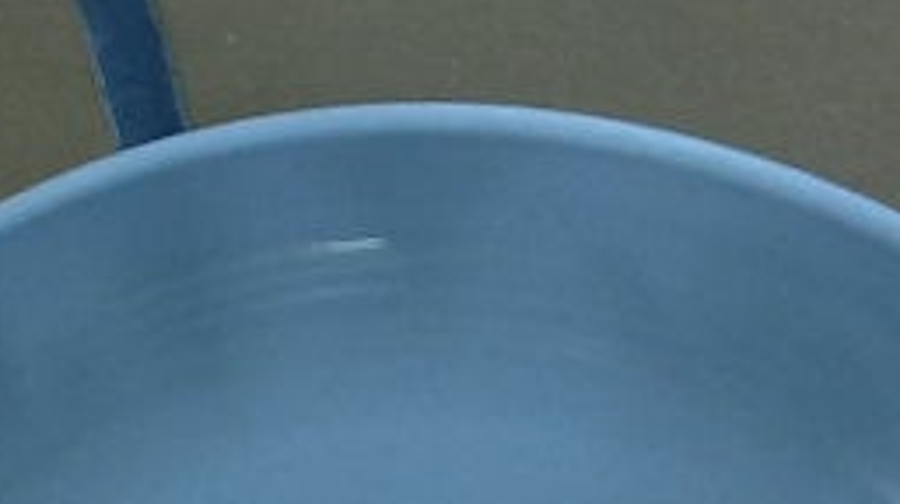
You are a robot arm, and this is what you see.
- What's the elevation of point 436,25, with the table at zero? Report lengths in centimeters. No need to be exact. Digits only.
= 0
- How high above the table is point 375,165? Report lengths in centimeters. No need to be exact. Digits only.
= 2
